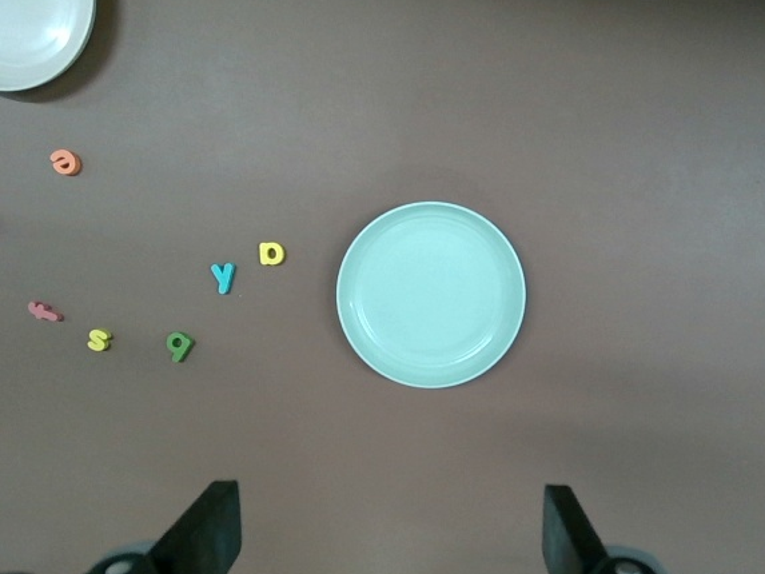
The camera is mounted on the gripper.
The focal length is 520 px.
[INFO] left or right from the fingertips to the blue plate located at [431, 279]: right
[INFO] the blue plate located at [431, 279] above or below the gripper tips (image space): above
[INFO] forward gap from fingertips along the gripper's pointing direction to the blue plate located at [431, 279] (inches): 15.9
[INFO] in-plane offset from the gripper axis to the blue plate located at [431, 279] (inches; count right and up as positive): [0.6, 1.7]
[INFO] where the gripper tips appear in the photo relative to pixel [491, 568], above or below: above
